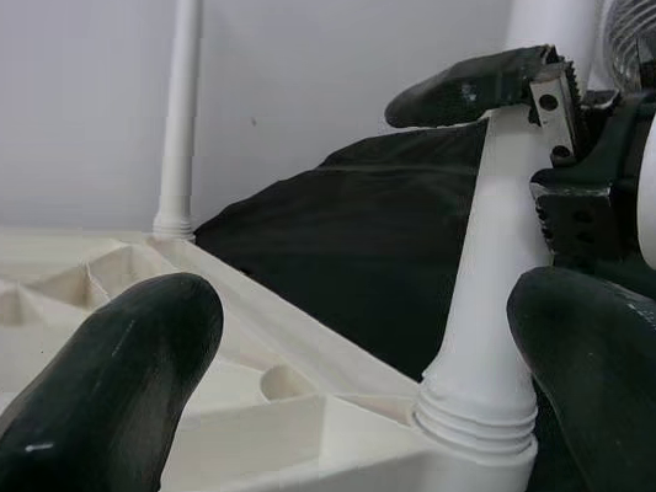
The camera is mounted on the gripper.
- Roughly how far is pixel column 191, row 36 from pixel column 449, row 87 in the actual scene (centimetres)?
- 51.2 centimetres
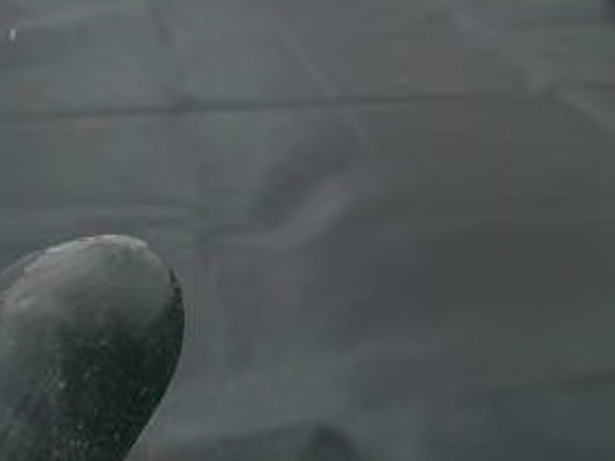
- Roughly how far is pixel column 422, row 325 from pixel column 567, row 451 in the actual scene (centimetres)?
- 6.4 centimetres
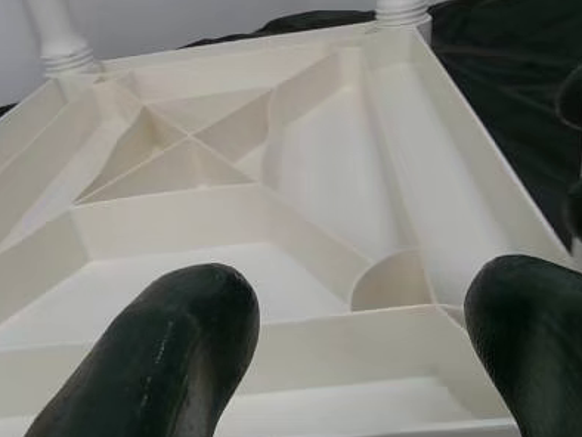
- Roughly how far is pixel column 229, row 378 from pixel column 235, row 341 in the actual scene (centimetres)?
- 0.5 centimetres
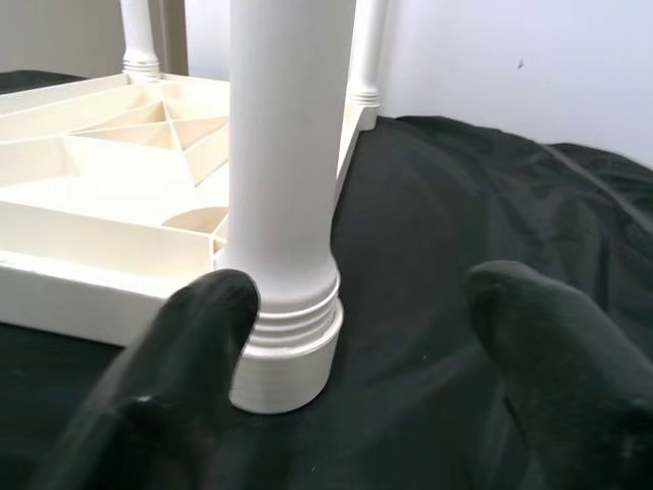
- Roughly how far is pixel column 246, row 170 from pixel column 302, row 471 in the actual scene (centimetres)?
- 11.9 centimetres
